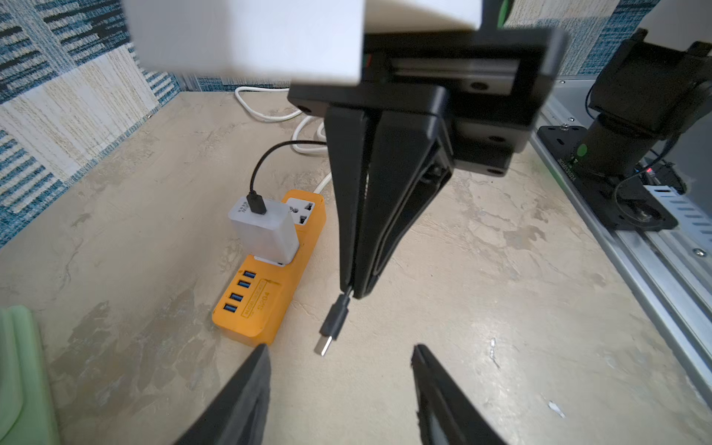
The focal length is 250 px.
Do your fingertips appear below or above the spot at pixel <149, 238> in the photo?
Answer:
Below.
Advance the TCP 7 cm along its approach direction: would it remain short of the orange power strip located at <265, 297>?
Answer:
Yes.
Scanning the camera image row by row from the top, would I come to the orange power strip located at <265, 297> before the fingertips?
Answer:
Yes.
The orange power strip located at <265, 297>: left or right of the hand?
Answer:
Left.
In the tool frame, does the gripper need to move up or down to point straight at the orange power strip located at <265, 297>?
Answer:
Down.
